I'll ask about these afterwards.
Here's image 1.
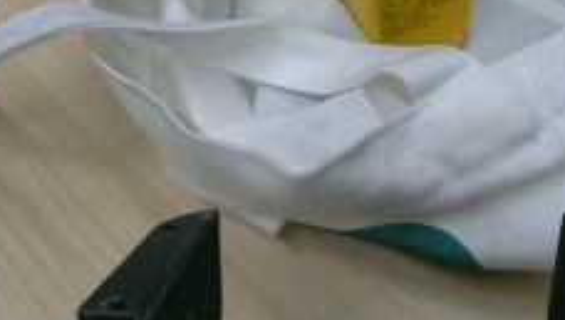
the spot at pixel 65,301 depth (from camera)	0.176 meters
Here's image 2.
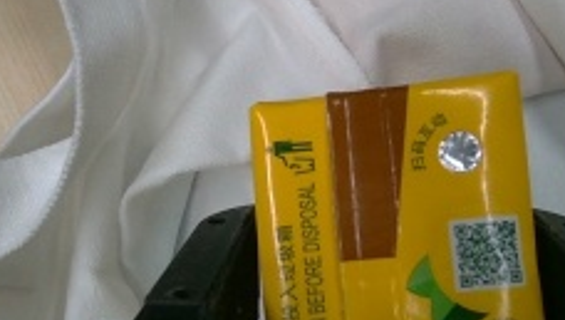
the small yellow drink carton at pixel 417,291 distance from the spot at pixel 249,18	0.128 meters
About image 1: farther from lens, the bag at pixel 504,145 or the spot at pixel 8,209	The spot at pixel 8,209
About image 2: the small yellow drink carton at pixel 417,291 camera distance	0.073 meters
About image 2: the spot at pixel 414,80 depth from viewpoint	0.170 meters
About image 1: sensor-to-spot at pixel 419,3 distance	0.191 meters
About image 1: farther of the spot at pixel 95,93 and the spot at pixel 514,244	The spot at pixel 95,93
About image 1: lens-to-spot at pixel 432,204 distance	0.151 meters
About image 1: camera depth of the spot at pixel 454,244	0.154 meters
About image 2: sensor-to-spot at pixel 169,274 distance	0.076 meters
